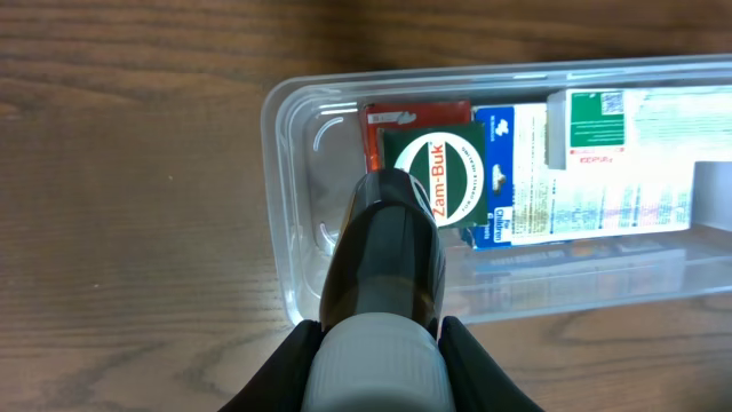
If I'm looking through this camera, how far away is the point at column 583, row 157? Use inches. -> In this image, the depth of the point at column 583, row 157 is roughly 9.2 in.
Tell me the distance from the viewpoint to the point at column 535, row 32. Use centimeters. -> From the viewpoint of this photo, the point at column 535, row 32 is 27.2 cm away.
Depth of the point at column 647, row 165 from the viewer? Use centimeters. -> Seen from the camera, the point at column 647, row 165 lies at a depth of 24.0 cm.
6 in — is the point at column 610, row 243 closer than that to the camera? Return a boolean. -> False
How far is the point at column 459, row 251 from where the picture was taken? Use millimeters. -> In camera coordinates, the point at column 459, row 251 has a depth of 288 mm.
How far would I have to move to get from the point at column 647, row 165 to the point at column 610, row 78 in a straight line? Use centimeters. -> The point at column 647, row 165 and the point at column 610, row 78 are 6.3 cm apart.
